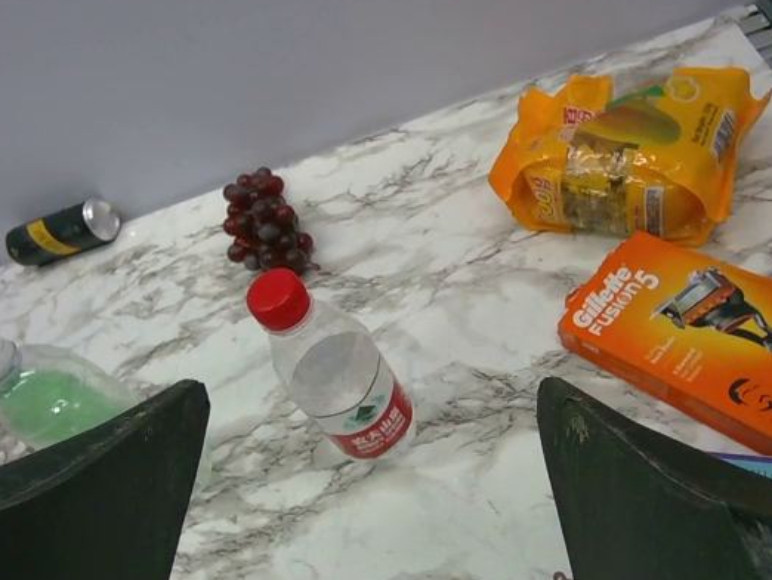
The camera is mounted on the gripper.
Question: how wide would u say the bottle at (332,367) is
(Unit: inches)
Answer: 2.4

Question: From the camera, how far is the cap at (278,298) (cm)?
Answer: 30.4

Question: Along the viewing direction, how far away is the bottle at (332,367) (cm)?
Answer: 33.9

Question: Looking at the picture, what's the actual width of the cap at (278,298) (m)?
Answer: 0.033

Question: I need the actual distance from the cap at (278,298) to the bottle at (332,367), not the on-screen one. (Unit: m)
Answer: 0.058

